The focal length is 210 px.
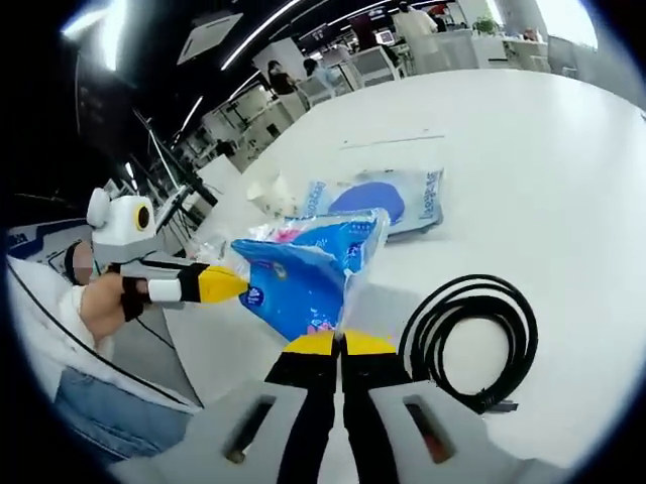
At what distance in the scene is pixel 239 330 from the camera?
26.3 cm

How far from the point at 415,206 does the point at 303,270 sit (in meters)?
0.162

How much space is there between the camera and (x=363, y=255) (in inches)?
5.21

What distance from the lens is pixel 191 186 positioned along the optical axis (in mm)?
692

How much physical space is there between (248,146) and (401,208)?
497.7 cm

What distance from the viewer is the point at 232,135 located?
4738 mm

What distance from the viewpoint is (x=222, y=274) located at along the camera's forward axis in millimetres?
173

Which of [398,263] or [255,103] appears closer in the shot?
[398,263]

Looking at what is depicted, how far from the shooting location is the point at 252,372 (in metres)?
0.207

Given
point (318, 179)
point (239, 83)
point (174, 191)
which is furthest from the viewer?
point (239, 83)

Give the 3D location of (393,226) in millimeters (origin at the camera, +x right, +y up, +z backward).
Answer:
(66, 9, -238)

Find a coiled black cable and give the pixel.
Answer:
[470, 338]

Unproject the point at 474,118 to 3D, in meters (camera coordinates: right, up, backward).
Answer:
(0.279, 0.233, -0.313)

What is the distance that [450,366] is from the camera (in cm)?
13.0

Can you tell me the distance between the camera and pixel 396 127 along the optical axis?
419mm

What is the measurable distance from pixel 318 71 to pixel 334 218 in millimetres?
3054

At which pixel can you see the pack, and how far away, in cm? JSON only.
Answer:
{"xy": [304, 280], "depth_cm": 15.8}

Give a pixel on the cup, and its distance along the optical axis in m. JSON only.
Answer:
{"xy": [270, 190], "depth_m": 0.306}

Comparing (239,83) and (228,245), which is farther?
(239,83)

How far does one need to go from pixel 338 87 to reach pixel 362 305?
3274 millimetres
